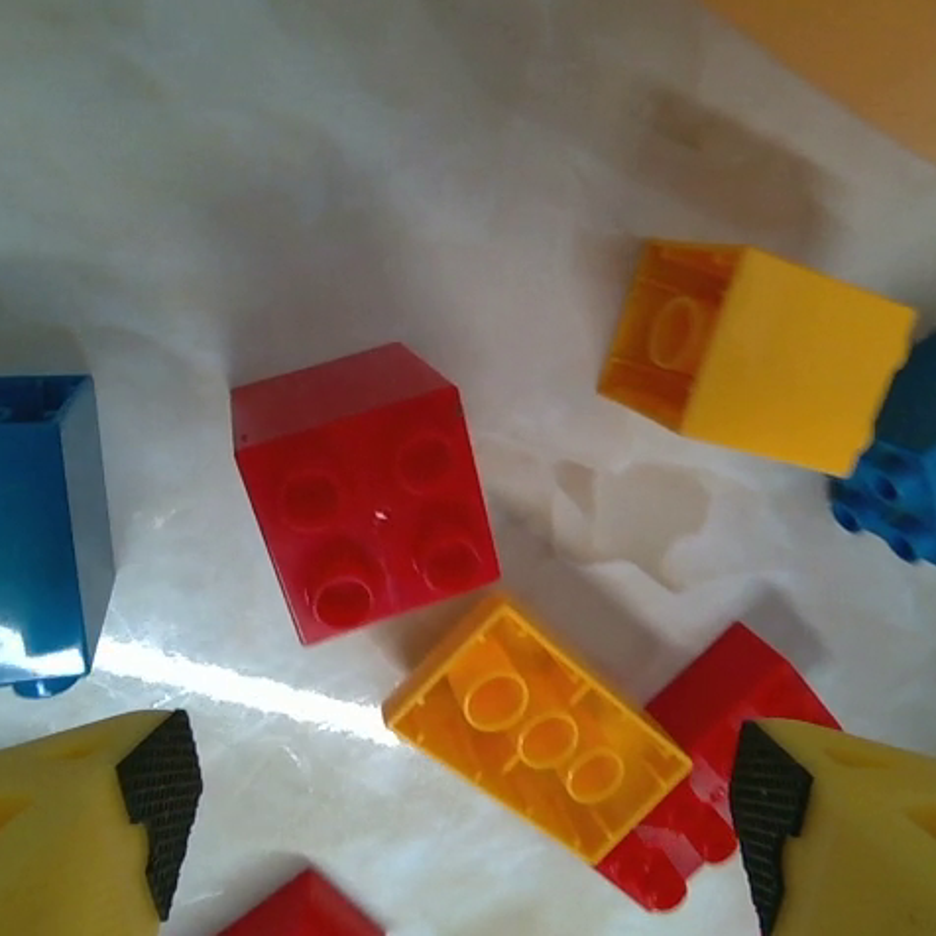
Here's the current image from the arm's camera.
> After rotating the frame by 180°, which direction from the square red brick @ (358, 490), right or left, would you look to find the flat yellow brick @ (531, 730)?
Left
> To make space for a caption beside the flat yellow brick @ (531, 730), away from the yellow cube @ (787, 354), should the image be padded on the left or right edge?
Left
> Rejecting the object shown higher in the frame, which of the square red brick @ (358, 490) or the flat yellow brick @ (531, 730) would be chosen?
The flat yellow brick
> If this photo were converted to a disparity image with closer points shown lighter, which would be lighter, the flat yellow brick @ (531, 730) or the square red brick @ (358, 490)?
The square red brick
> If this photo were turned upside down, would the yellow cube @ (787, 354) show up to the right or left of the square red brick @ (358, 490)?
Left
> Turn the image a quarter turn counterclockwise. Which of the flat yellow brick @ (531, 730) or the square red brick @ (358, 490) would then be further left?
The square red brick
